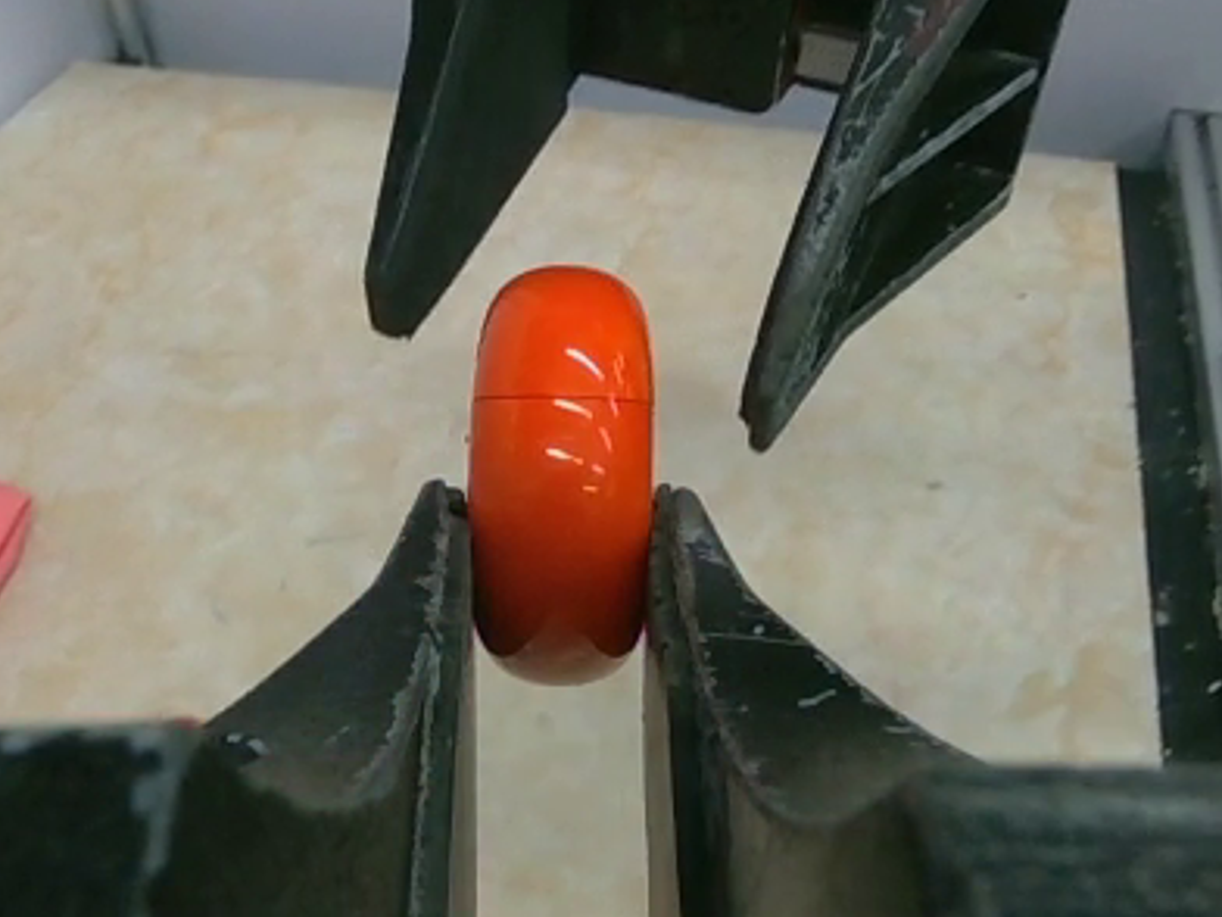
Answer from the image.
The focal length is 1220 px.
Q1. Across, is the charging case bigger than 3.5 centimeters?
a. Yes
b. No
A1. b

Q2. What length does the charging case have?
a. 3 centimeters
b. 4 centimeters
c. 11 centimeters
d. 7 centimeters
A2. b

Q3. Report the depth value at the charging case.
a. 3 centimeters
b. 6 centimeters
c. 12 centimeters
d. 24 centimeters
A3. c

